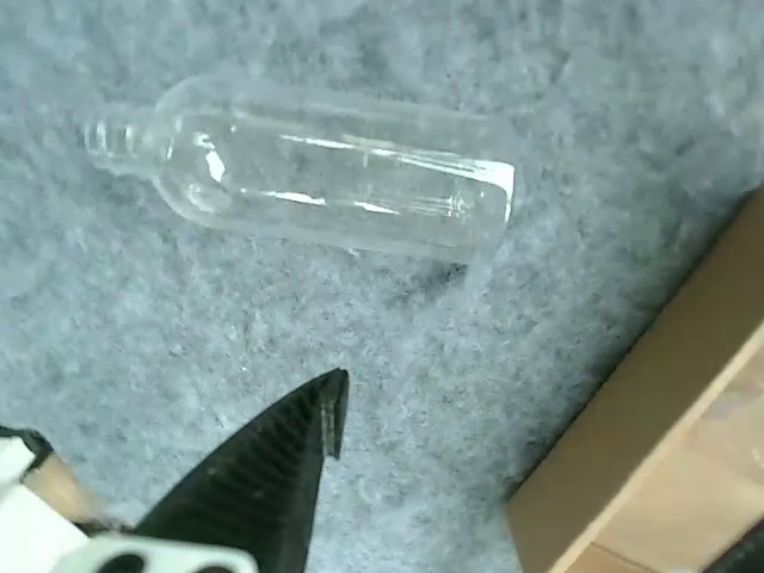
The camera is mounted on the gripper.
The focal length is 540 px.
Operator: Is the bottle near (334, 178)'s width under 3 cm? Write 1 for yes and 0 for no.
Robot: 0
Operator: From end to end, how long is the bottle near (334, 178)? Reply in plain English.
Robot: It measures roughly 13.7 cm.
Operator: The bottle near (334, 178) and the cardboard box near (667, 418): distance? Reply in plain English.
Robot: I'd say 12.9 cm.
